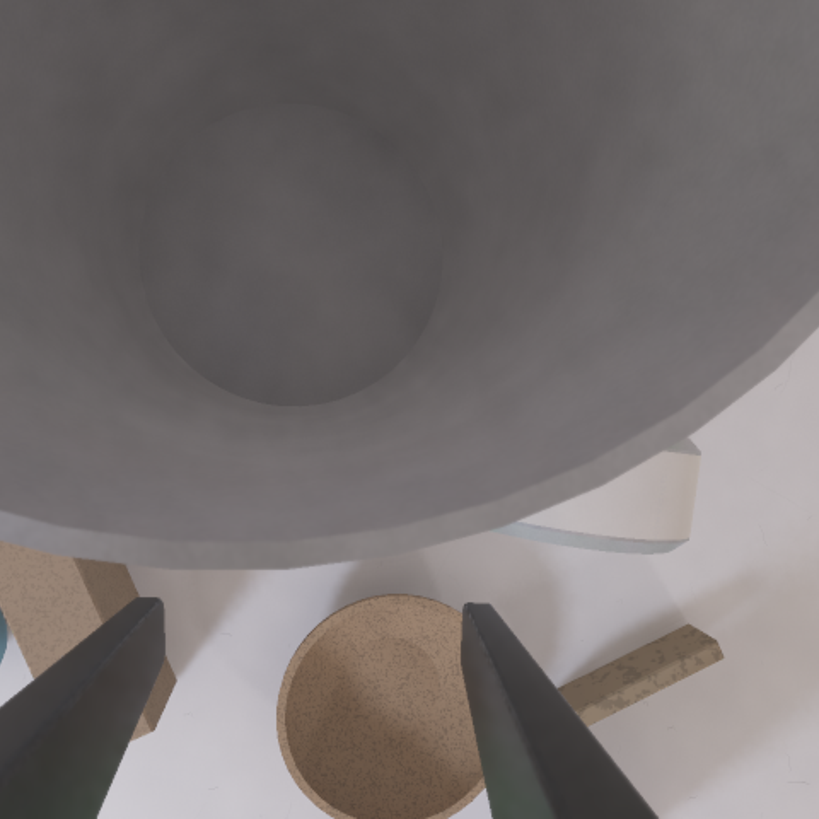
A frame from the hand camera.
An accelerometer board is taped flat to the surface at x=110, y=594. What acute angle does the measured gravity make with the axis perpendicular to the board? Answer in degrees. 90
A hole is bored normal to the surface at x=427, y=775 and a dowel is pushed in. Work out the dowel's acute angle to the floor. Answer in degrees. 45
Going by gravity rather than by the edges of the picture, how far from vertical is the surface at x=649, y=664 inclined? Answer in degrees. 1
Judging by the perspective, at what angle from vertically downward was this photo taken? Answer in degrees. 8
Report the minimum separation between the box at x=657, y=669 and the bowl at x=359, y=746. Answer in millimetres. 25
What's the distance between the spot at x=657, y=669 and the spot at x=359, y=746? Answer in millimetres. 116
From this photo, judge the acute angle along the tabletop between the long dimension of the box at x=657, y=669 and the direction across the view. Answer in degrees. 24
